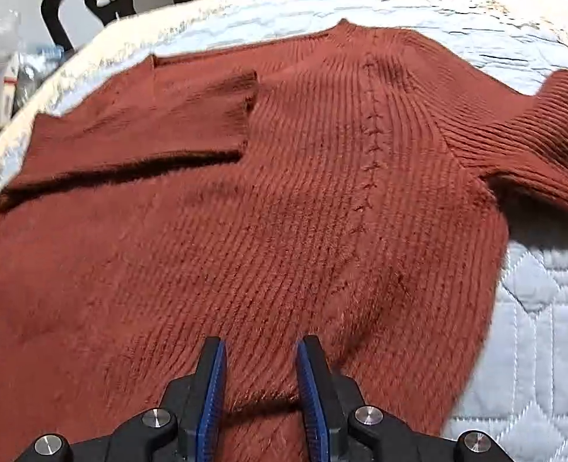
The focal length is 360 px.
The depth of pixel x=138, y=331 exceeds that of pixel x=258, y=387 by 0.027m.
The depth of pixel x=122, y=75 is 0.313m.
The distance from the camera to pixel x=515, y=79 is 0.198m.
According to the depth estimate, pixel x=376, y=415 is 0.074m from the camera.
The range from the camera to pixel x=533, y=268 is 0.124m.
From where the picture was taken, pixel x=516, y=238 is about 0.134m away.
